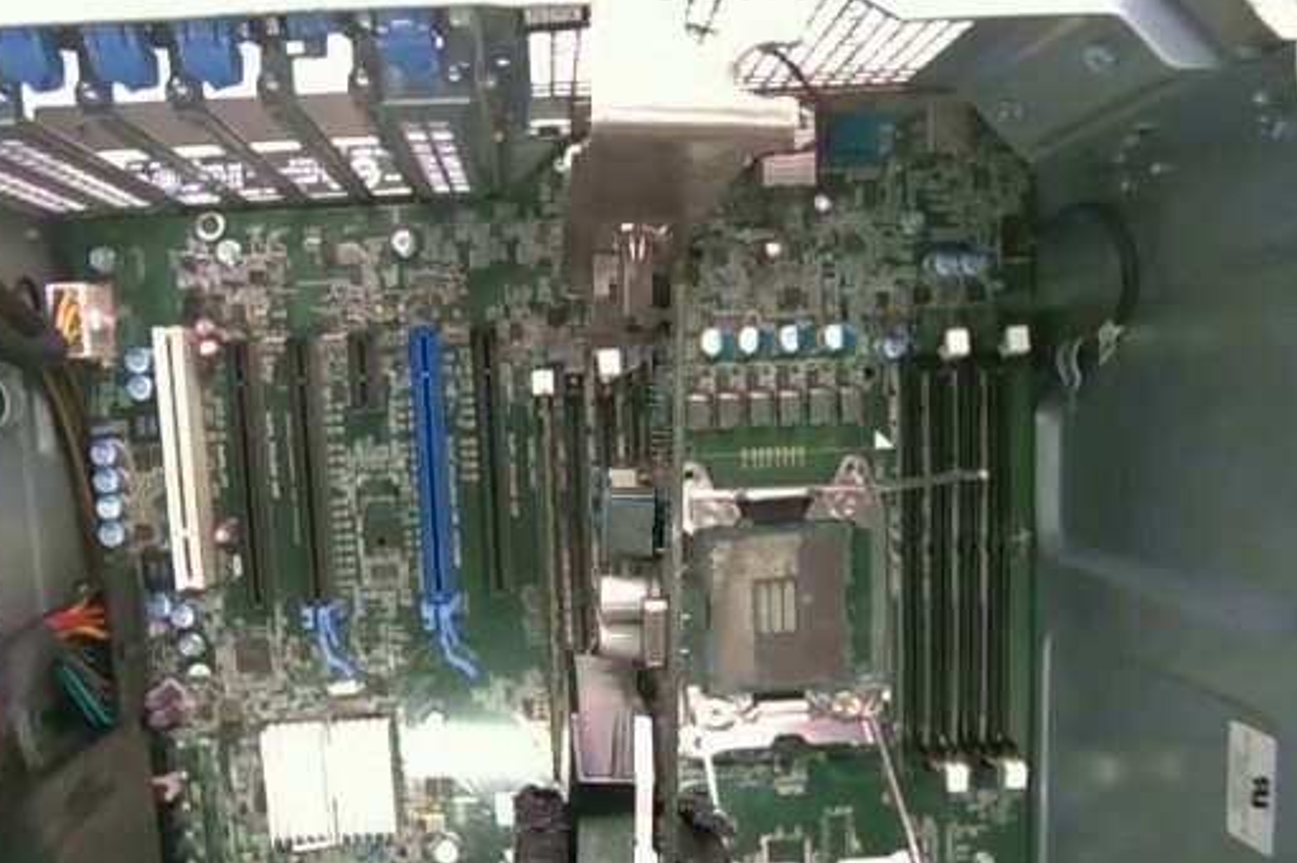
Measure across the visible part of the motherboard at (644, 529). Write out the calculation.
Real size ~ 31.5 cm
Edge pixels: (115, 560), (1027, 508)
Size in the image = sqrt((1027 - 115)**2 + (560 - 508)**2) = 913 px
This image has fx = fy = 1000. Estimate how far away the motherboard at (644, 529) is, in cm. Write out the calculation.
Distance from the camera = focal length * real size / size in the image = 1000 * 31.5 / 913 = 34.5 cm
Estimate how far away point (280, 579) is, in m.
0.343
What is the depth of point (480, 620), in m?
0.346
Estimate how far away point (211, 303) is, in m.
0.334
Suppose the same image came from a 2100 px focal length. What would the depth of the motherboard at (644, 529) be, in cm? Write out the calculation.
Distance from the camera = focal length * real size / size in the image = 2100 * 31.5 / 913 = 72.5 cm
